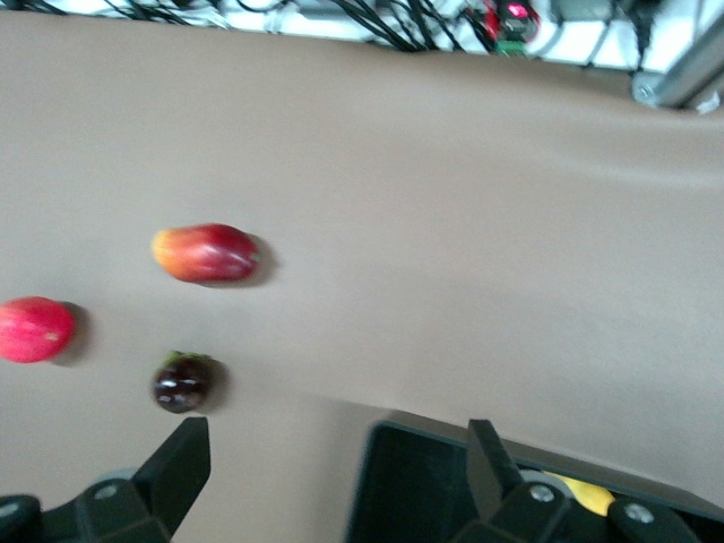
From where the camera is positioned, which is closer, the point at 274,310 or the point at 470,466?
the point at 470,466

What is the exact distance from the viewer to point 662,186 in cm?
44.4

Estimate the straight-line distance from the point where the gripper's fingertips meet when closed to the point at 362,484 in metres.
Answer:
0.249

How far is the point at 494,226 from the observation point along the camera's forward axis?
0.467 m

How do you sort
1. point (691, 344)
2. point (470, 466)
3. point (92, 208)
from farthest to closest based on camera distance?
point (92, 208) > point (691, 344) > point (470, 466)

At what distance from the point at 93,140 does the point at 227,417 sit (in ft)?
1.285

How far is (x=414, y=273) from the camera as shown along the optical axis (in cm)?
47.5

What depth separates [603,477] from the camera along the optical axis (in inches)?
14.85

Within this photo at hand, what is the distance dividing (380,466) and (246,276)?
24.7 centimetres

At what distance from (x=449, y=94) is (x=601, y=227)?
21.8 centimetres

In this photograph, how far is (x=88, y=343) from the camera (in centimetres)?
52.8

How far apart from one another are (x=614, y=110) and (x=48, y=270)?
690 mm

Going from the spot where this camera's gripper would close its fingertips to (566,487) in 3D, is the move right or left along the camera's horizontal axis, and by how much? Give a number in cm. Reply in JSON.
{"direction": "right", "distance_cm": 6.4}

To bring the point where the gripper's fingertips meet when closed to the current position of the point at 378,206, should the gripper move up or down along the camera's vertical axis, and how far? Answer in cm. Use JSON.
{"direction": "up", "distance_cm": 14.0}

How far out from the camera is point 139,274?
0.527 metres

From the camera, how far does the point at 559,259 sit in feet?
1.487

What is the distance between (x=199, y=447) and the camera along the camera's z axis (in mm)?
143

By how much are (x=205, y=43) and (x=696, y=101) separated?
0.550 meters

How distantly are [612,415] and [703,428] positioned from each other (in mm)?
81

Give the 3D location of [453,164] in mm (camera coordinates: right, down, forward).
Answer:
(96, -123, 481)

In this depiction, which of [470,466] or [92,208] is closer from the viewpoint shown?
[470,466]

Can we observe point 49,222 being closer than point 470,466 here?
No

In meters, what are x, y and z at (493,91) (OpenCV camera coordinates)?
(0.141, -0.205, 0.482)

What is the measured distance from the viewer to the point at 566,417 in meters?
0.437

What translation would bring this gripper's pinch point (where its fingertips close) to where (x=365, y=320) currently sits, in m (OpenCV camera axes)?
(0.011, -0.014, 0.314)

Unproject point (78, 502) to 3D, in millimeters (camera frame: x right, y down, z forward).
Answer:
(-67, 53, 101)

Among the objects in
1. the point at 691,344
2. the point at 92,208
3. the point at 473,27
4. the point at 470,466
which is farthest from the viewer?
the point at 92,208
